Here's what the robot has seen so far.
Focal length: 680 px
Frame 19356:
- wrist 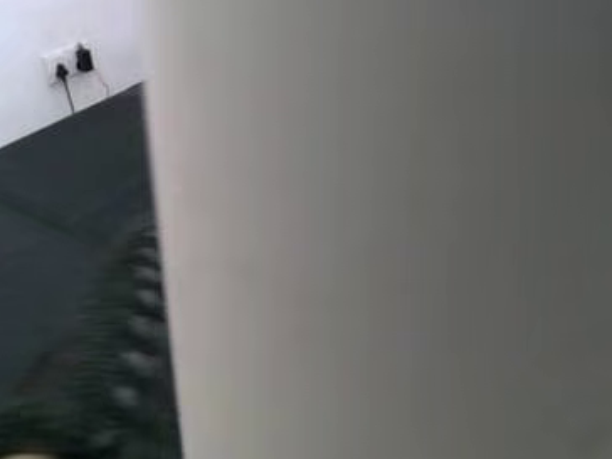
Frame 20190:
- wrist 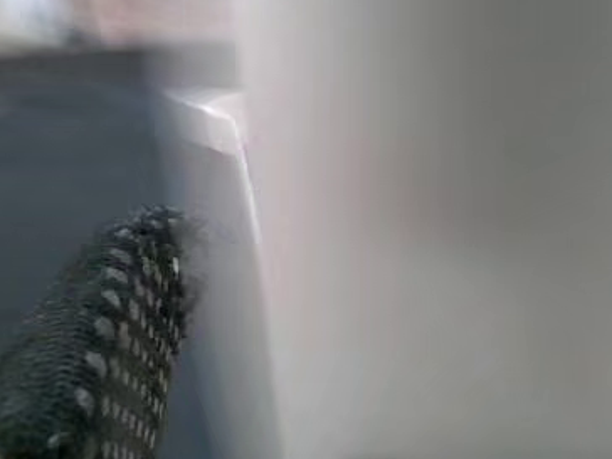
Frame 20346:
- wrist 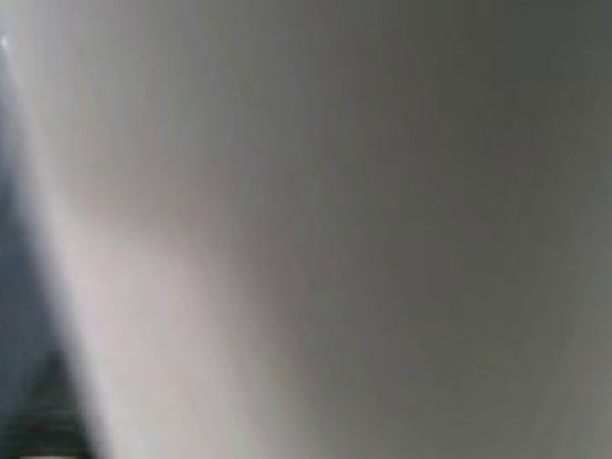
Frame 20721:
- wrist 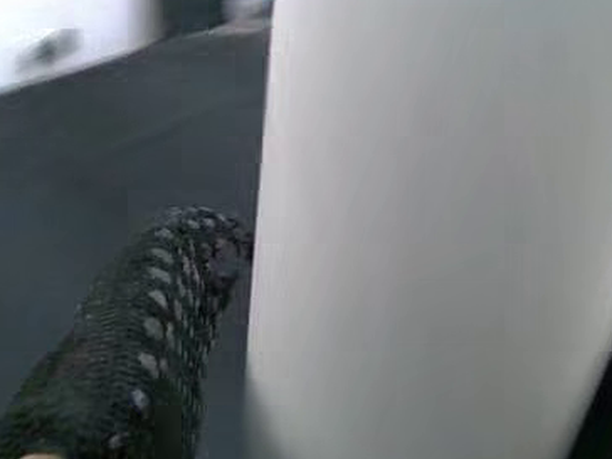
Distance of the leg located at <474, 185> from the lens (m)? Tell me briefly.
Maybe 0.053m.
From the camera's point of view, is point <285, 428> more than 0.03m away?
Yes
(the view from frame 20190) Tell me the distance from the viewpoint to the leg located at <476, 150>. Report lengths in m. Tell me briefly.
Depth: 0.051m.
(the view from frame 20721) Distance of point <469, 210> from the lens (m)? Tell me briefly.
Estimated at 0.053m.
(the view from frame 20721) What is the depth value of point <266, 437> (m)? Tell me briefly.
About 0.068m.
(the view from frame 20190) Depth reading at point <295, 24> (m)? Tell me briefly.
That's 0.048m.
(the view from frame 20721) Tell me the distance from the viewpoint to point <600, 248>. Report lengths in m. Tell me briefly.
Approximately 0.055m.
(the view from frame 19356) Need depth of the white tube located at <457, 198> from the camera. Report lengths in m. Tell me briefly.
The white tube located at <457, 198> sits about 0.043m away.
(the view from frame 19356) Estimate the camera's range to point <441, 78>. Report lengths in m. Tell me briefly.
The camera is 0.040m from point <441, 78>.
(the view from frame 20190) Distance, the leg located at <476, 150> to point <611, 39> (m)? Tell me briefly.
That's roughly 0.011m.
